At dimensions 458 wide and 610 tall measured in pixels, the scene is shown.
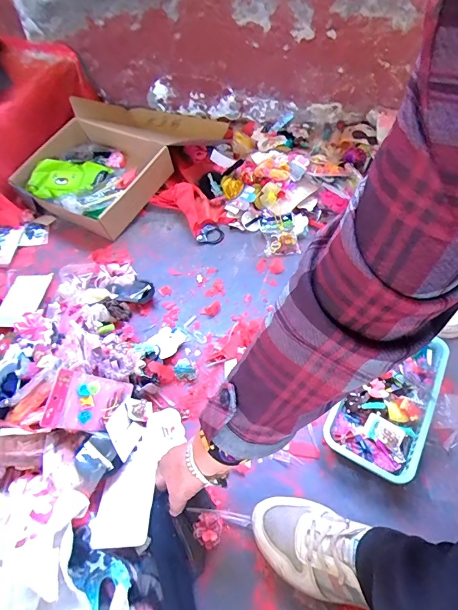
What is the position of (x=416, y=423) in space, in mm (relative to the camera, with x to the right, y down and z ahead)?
(279, 176, 525)

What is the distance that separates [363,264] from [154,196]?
2.578 ft

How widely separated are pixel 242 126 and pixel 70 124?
528 mm

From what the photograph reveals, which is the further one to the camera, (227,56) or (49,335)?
(227,56)

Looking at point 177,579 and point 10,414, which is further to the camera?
point 10,414

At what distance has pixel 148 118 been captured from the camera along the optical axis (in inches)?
47.30

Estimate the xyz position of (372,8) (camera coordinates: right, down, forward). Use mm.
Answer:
(369, -762, 906)

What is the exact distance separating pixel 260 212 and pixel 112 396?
54.7 centimetres

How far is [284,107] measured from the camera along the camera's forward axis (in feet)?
3.630

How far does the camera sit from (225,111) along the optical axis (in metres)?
1.168

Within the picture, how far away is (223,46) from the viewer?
3.319 feet

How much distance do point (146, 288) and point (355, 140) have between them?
2.586 feet

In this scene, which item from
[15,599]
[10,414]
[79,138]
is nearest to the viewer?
[15,599]

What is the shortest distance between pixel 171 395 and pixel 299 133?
34.55 inches

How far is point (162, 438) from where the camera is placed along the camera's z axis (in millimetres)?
559

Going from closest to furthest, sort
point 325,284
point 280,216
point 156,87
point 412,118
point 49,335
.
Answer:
point 412,118, point 325,284, point 49,335, point 280,216, point 156,87

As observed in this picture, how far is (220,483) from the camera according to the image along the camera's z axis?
404 millimetres

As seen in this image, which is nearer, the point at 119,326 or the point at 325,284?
the point at 325,284

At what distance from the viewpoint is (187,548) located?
1.524ft

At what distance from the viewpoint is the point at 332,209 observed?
0.842 m

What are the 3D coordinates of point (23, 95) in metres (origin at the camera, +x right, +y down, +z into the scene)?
(-0.536, -0.546, 0.919)

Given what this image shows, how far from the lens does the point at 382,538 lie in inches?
14.85

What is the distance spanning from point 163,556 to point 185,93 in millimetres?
1234
